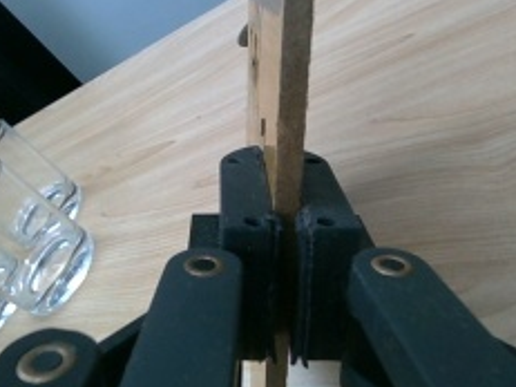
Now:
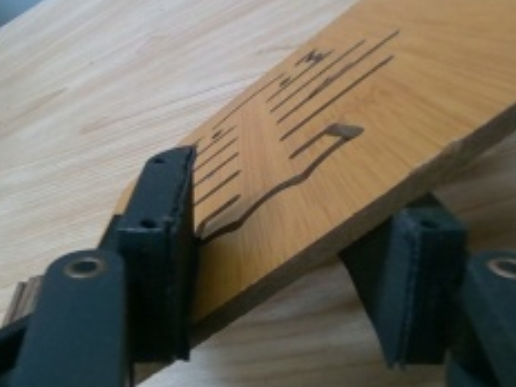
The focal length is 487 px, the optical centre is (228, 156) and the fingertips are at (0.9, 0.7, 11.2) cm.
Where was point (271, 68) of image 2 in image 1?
[387, 138]
